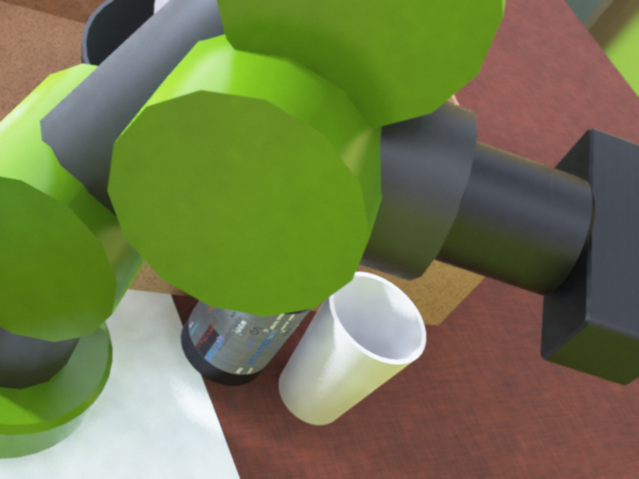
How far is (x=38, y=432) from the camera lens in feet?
1.577

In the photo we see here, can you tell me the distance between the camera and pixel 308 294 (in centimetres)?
32.2

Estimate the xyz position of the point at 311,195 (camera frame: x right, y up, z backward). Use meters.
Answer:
(-0.003, 0.015, -0.295)

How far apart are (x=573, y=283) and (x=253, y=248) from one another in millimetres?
127

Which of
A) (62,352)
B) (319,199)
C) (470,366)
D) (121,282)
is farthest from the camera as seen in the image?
(470,366)

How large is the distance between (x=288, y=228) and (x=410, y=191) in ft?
0.156

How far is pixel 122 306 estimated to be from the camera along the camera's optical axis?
1.984ft

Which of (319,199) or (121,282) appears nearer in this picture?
(319,199)

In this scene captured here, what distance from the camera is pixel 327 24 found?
0.951ft

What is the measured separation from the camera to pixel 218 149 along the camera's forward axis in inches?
11.52

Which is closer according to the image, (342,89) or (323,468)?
(342,89)

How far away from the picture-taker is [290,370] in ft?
1.997

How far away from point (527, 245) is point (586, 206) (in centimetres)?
2.9

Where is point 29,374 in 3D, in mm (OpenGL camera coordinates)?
(-159, -74, -479)

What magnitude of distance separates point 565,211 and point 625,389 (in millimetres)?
549

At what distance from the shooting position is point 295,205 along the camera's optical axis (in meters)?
0.299

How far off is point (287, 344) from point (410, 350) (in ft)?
0.364

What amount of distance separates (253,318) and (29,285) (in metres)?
0.182

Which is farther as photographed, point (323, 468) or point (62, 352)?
point (323, 468)

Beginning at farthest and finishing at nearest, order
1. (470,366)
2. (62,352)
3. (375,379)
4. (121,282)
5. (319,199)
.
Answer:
(470,366), (375,379), (62,352), (121,282), (319,199)

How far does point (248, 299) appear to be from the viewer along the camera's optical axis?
331mm

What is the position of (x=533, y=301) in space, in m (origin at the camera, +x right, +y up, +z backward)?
(0.207, -0.060, -0.850)

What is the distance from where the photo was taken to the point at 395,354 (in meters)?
0.603
